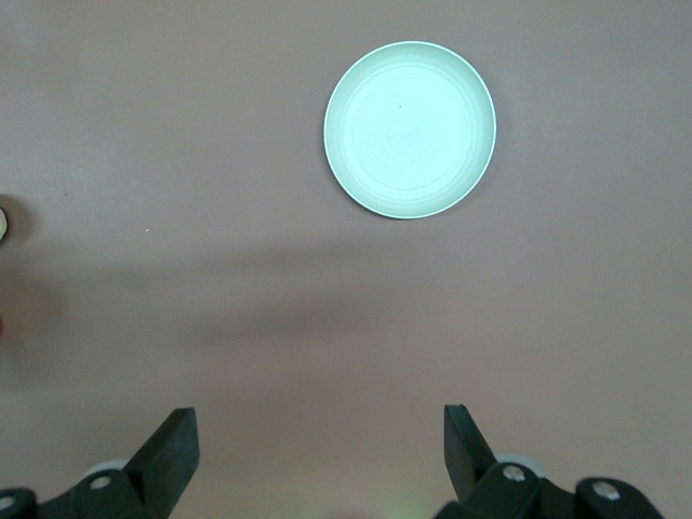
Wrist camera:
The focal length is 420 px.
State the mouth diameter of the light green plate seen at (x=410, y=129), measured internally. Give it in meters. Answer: 0.209
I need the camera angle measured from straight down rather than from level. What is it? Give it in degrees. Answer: 11
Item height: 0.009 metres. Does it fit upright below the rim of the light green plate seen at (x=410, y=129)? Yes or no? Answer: Yes
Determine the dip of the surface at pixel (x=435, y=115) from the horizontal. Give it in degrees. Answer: 1
